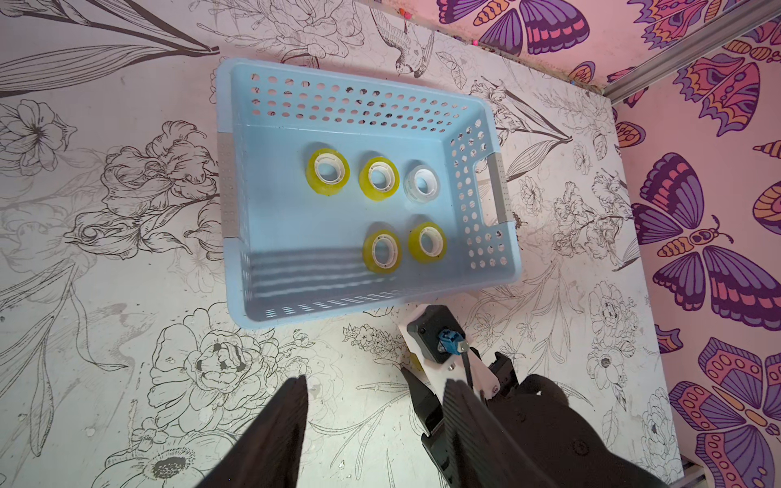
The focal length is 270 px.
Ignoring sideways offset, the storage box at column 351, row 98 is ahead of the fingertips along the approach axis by 26.1cm.
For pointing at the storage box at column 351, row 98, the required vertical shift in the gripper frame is up.
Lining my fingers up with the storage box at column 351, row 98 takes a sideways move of 2.8cm left.
